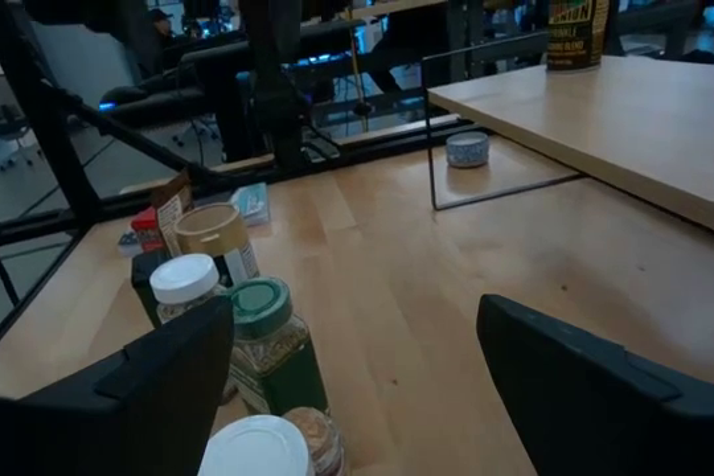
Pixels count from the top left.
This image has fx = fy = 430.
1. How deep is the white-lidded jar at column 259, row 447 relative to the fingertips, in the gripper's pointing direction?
2.6 cm
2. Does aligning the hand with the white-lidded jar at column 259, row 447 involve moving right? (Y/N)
N
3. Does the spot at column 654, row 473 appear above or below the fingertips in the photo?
below
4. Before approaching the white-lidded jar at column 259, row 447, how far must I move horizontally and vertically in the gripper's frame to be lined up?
3.0 cm to the left, then 7.3 cm down
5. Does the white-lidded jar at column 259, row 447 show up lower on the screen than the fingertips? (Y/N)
Y
